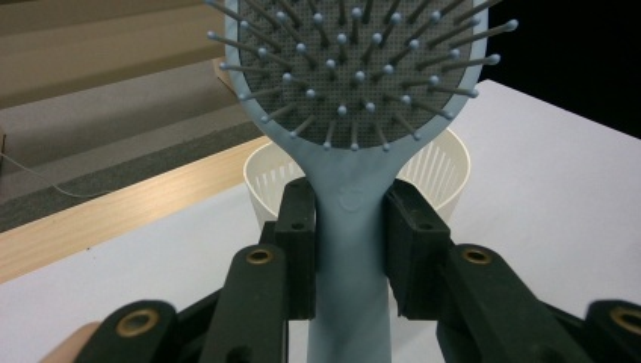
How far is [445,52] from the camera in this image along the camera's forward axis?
81mm

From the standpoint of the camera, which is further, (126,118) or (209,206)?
(126,118)

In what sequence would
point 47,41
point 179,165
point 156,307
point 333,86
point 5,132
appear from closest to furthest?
point 156,307 < point 333,86 < point 47,41 < point 179,165 < point 5,132

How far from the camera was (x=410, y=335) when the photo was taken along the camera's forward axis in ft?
0.797

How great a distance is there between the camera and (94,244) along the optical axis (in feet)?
1.093

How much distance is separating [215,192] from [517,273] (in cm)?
31.9

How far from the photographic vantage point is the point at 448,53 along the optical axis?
0.077 m

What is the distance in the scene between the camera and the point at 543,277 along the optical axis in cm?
27.8

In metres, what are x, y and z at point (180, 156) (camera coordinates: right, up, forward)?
(-0.651, 0.117, 1.523)

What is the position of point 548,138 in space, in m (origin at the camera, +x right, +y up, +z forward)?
(0.298, 0.057, 0.427)

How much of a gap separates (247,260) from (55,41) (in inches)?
60.77

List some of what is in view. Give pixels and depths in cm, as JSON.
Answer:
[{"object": "light blue hairbrush", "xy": [351, 188], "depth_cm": 8.9}, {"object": "white slotted basket", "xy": [445, 161], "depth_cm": 26.7}]

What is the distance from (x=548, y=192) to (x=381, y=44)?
361 mm

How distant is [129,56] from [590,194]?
1545mm

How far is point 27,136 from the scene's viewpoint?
163.3 cm

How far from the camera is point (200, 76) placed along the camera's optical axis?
2137 mm

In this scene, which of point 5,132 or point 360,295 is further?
point 5,132

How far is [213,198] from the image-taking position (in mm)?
351
